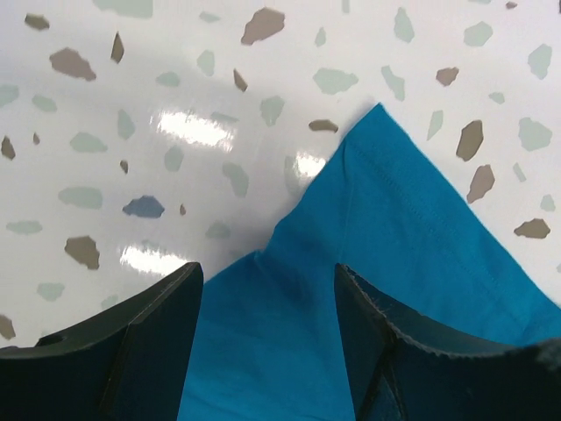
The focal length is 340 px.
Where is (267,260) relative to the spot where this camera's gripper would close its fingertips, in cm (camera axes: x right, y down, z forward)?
(-0.1, 0.0, 2.6)

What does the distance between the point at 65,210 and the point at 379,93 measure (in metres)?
0.164

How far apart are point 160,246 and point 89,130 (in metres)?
0.065

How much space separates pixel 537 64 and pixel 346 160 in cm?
10.5

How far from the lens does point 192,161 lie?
0.166m

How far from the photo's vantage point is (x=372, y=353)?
0.291ft

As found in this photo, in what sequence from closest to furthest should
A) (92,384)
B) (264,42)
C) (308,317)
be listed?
(92,384) → (264,42) → (308,317)

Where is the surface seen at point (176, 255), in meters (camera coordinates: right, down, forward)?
(-0.055, 0.021, 0.173)

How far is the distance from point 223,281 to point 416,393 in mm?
128

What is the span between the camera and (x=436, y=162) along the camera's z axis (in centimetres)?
17.2

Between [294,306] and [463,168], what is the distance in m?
0.112

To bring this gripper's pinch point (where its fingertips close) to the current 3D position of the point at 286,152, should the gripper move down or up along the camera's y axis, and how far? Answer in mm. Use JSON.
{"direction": "up", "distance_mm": 54}

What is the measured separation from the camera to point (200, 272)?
0.144 metres

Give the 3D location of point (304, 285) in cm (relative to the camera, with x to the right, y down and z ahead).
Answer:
(1.0, 3.7, 17.7)

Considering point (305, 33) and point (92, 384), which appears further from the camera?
point (305, 33)

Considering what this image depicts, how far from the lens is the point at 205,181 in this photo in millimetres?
167

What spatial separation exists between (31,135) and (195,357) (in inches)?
5.36

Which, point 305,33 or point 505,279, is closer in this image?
point 305,33

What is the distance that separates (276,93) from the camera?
0.162 meters

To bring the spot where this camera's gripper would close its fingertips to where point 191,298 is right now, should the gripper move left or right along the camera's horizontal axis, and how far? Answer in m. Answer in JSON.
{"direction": "left", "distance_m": 0.028}

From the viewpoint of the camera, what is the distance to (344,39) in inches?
6.30

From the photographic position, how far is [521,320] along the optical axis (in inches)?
7.35

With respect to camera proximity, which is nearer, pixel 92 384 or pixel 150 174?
pixel 92 384

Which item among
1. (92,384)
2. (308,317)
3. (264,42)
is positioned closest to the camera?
(92,384)

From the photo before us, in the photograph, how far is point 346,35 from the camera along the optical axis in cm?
16.0

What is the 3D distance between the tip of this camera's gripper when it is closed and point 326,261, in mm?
40

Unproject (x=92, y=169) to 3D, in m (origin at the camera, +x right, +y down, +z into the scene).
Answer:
(-0.094, -0.021, 0.164)
